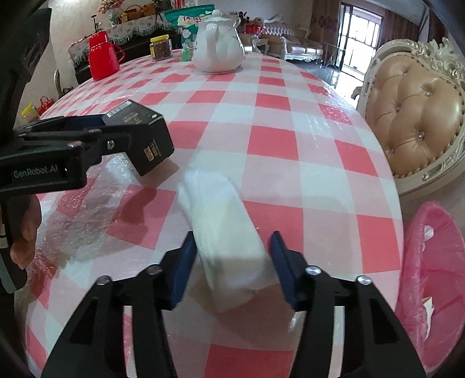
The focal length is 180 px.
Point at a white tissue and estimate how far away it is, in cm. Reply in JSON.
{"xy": [236, 261], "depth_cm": 9.9}
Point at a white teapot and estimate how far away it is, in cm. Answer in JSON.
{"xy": [218, 49], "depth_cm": 28.7}
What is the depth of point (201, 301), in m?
0.10
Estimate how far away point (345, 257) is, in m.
0.12
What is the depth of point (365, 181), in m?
0.16
